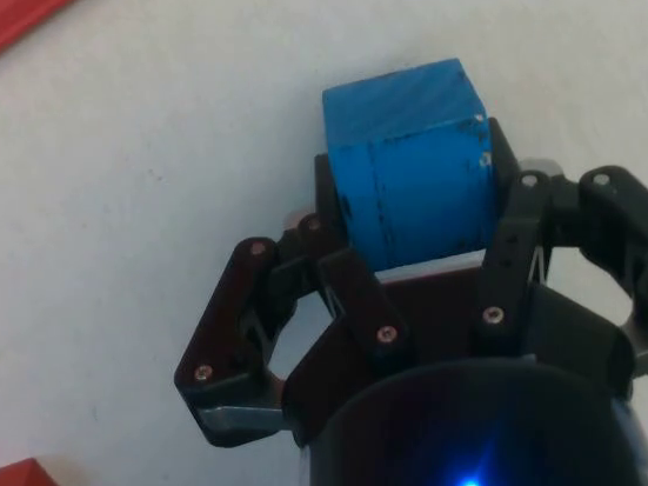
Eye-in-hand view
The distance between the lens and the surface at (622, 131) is 31.5 cm.
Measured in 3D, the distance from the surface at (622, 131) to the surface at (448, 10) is 9.7 cm.
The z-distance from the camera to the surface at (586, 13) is 28.7 cm.
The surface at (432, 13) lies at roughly 28.1 cm from the camera.
